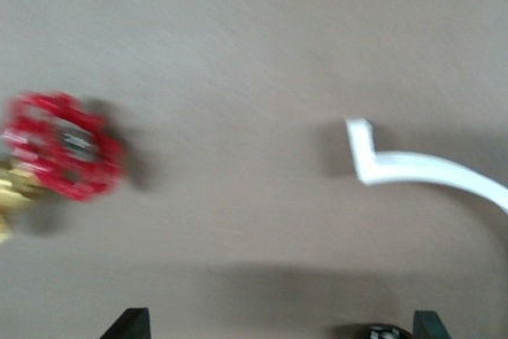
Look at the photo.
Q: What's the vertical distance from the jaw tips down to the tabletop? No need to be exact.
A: The tips are 58mm up.
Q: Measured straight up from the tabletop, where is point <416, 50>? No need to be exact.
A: It's 0mm up.
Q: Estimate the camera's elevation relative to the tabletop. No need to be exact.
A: The camera is at 212mm.
